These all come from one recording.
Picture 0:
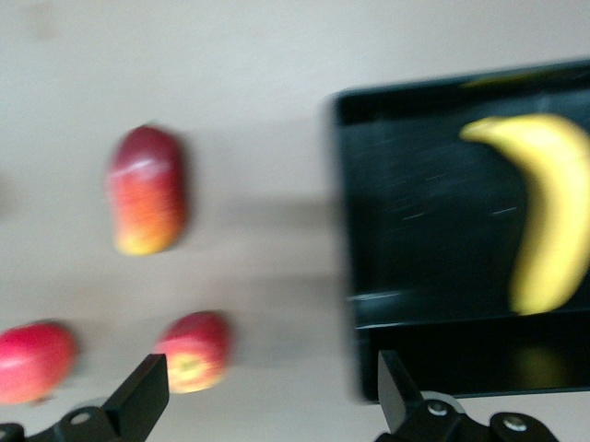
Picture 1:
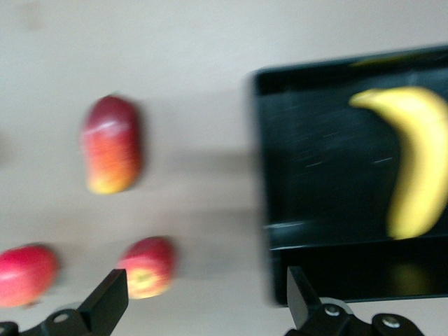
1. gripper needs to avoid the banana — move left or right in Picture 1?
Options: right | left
left
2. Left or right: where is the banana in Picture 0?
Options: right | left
right
